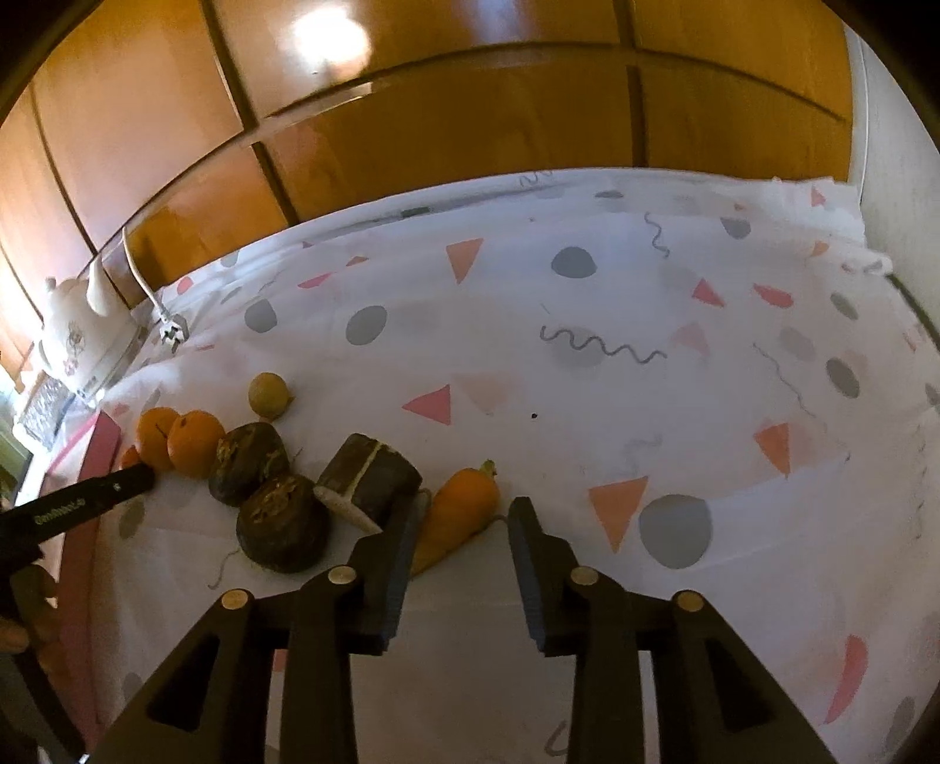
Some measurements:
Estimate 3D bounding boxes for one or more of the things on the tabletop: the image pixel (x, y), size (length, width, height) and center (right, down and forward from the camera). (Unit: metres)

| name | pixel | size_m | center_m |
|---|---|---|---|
| dark brown round vegetable | [282, 528] | [0.041, 0.036, 0.020] | [-0.073, 0.059, 0.123] |

